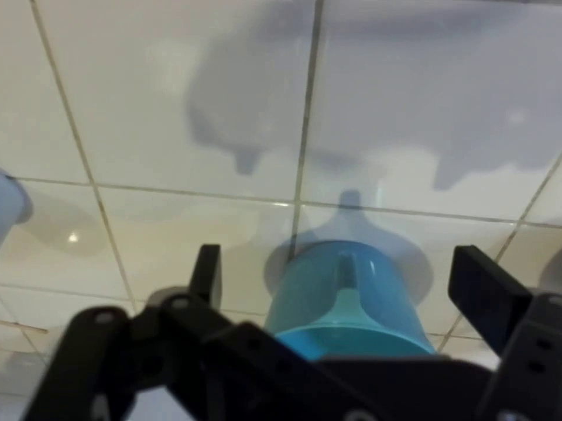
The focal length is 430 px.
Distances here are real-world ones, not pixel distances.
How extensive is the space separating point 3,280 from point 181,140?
7.96 inches

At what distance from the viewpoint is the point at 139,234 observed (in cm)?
25.5

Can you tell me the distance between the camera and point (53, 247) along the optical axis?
0.270m

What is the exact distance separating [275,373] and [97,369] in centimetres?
3.7

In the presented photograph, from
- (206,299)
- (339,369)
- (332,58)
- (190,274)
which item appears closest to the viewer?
(339,369)

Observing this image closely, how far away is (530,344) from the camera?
0.094 meters

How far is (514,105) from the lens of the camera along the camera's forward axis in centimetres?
17.8

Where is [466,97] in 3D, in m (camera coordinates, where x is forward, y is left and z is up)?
(0.178, -0.075, 0.045)

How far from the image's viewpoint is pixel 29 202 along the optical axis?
242 millimetres

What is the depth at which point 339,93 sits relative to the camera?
0.180 meters

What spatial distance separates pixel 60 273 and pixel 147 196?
11.2 cm

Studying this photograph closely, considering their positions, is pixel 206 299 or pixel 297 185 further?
pixel 297 185

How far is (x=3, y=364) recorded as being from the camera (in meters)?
0.408

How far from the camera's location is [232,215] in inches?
9.29

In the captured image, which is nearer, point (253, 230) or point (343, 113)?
point (343, 113)

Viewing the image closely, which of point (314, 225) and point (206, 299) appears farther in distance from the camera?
point (314, 225)

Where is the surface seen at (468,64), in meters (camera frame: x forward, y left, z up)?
(0.168, -0.071, 0.056)

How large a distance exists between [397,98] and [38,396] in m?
0.160

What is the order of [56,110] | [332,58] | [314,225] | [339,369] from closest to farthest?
1. [339,369]
2. [332,58]
3. [56,110]
4. [314,225]

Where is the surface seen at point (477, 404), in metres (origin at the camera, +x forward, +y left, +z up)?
(0.082, -0.036, -0.036)

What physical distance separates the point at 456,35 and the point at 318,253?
0.407 ft

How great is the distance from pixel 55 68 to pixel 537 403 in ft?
0.662

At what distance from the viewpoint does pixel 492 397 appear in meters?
0.076
